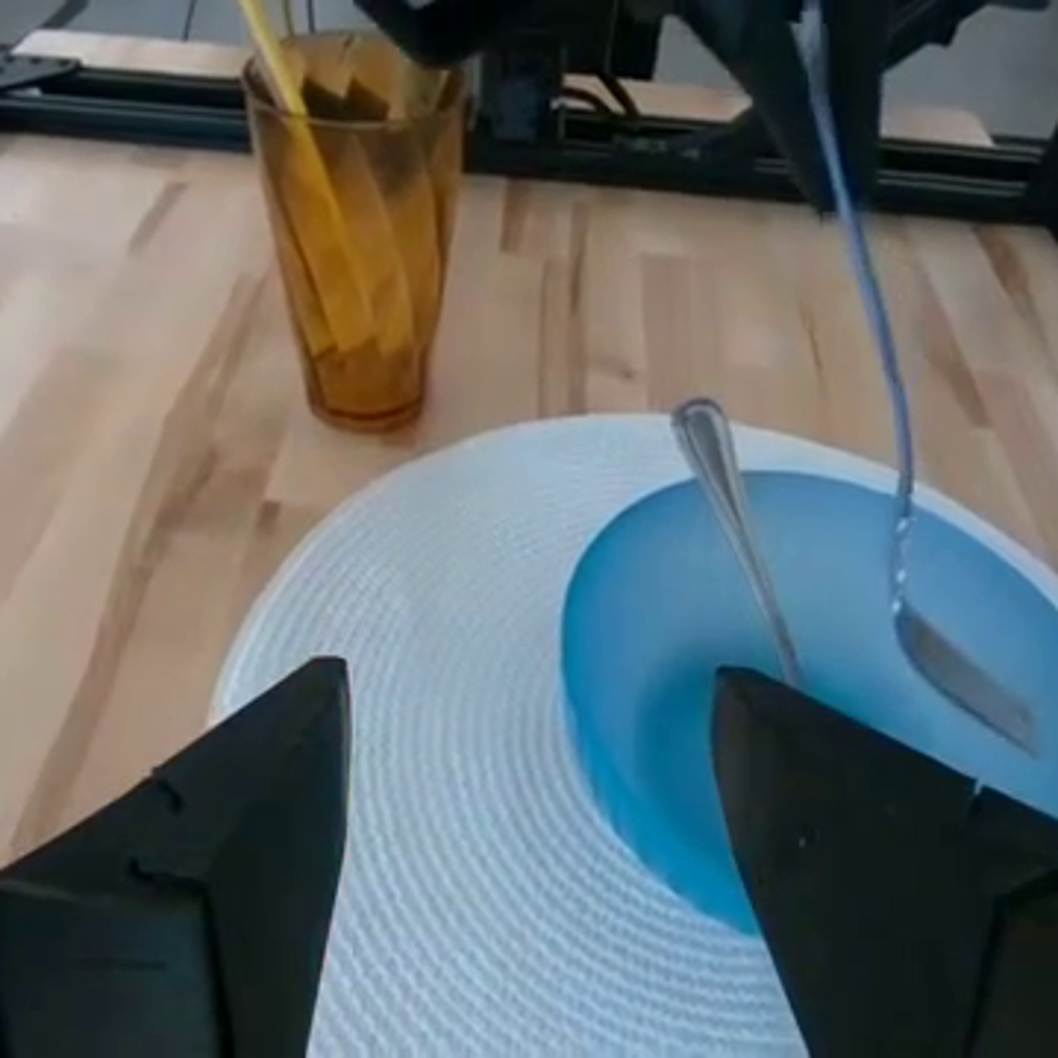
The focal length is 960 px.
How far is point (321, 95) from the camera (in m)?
0.383
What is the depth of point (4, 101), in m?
0.664
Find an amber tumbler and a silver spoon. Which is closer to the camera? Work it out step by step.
Amber tumbler: at (354, 227), depth ~ 39.3 cm
Silver spoon: at (736, 542), depth ~ 34.9 cm
Depths: 34.9 < 39.3
Answer: silver spoon
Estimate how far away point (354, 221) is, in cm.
39.2
